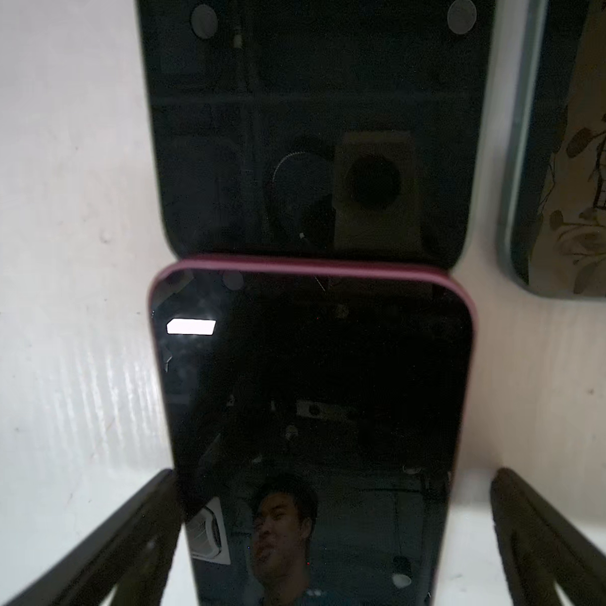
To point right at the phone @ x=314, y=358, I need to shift 0.5 centimeters to the left and 3.8 centimeters up.
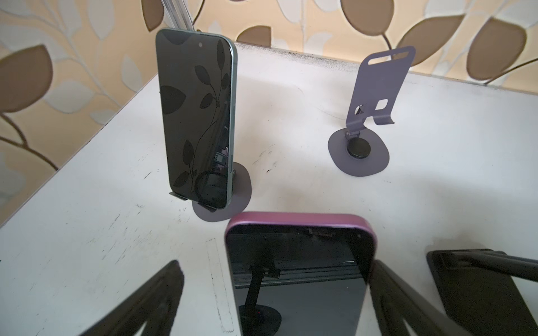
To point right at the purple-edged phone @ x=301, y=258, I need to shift 1.3 centimeters to the right and 0.8 centimeters up.
